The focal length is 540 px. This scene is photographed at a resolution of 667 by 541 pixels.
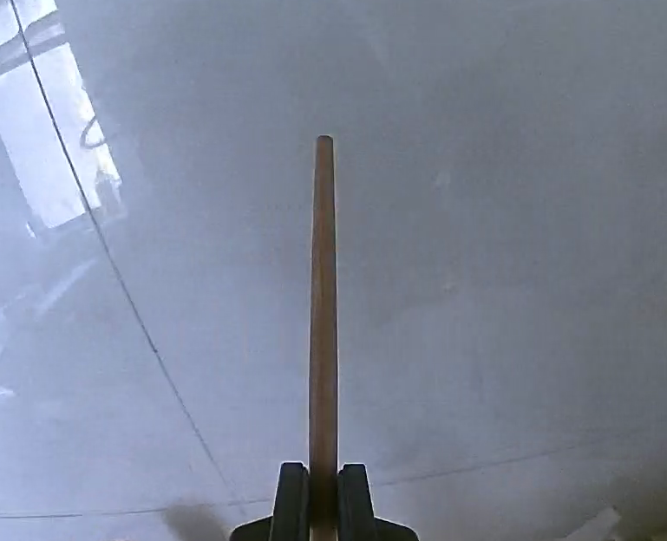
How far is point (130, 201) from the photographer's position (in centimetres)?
21.2

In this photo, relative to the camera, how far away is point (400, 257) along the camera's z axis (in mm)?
213

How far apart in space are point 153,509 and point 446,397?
19.1 cm

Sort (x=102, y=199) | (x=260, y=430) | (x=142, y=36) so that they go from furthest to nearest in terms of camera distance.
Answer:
(x=260, y=430) → (x=102, y=199) → (x=142, y=36)

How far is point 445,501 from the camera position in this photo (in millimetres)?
264

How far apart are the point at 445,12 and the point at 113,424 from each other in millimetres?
252

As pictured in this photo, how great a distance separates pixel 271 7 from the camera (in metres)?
0.18

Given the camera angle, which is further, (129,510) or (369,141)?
(129,510)

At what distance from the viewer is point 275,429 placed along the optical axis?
0.835 feet

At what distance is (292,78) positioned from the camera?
188 millimetres

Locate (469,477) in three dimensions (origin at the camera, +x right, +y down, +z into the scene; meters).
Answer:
(0.071, 0.106, 0.256)

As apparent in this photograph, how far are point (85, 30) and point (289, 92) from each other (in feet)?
0.29

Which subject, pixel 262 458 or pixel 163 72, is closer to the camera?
pixel 163 72

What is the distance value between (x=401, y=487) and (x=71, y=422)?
186 mm

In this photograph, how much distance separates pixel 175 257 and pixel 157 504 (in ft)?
0.54

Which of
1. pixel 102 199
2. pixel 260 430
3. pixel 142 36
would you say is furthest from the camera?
pixel 260 430

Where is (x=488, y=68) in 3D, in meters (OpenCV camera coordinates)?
(0.056, -0.075, 0.180)

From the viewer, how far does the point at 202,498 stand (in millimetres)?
281

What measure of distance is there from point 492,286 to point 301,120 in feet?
0.33

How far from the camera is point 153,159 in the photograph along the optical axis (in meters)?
0.20

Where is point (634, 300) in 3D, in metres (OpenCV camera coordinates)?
(0.133, 0.010, 0.209)

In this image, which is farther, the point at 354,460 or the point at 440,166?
the point at 354,460

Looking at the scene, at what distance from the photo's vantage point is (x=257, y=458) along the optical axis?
0.864ft
